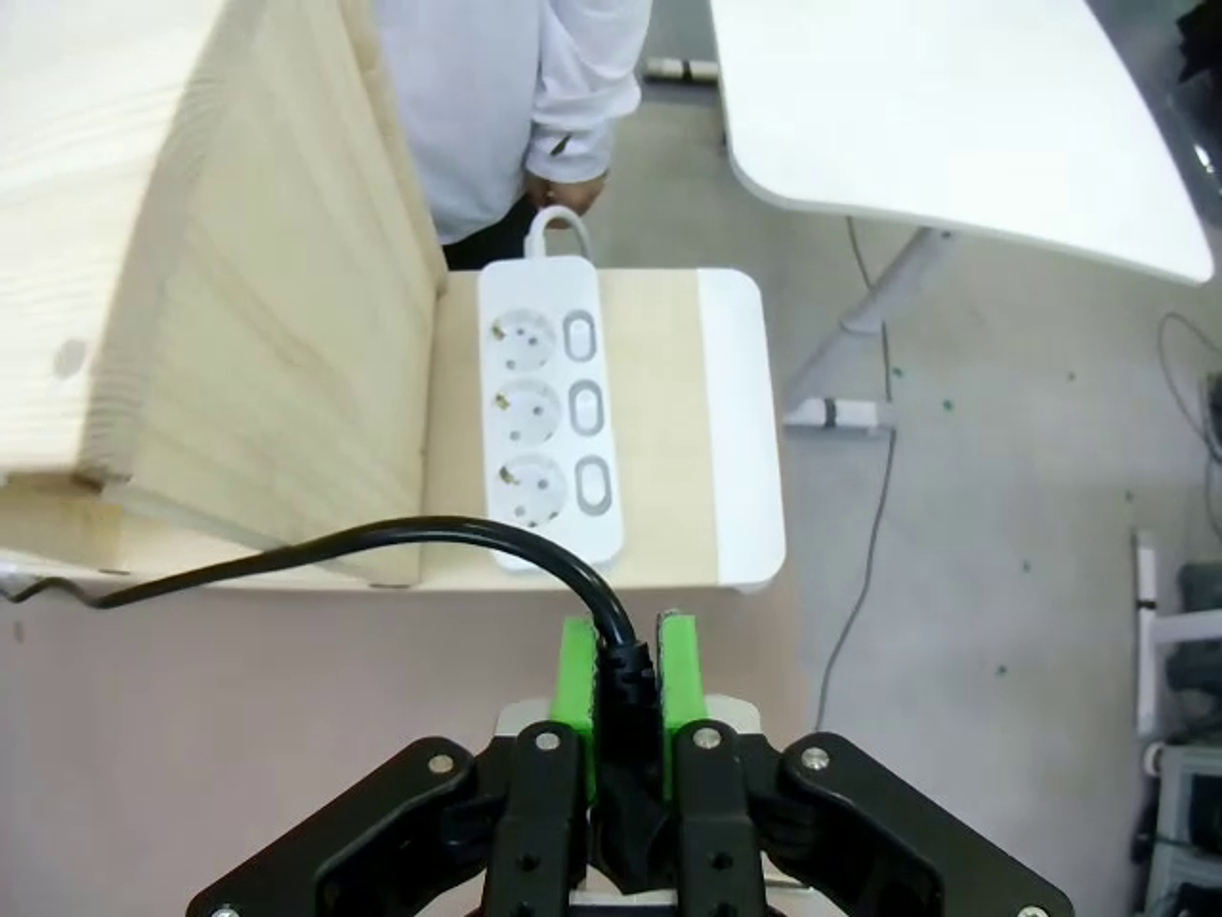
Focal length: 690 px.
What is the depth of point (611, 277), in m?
0.427
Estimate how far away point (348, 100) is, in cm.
21.8
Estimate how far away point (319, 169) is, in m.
0.199
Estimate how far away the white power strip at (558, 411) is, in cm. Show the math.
Actual size ≈ 6.7 cm
Edge pixels: (484, 419), (609, 406)
Apparent size = √((609 − 484)² + (419 − 406)²) = 126 px
Depth = focal length × actual size / apparent size = 690 × 6.7 / 126 = 36.7 cm
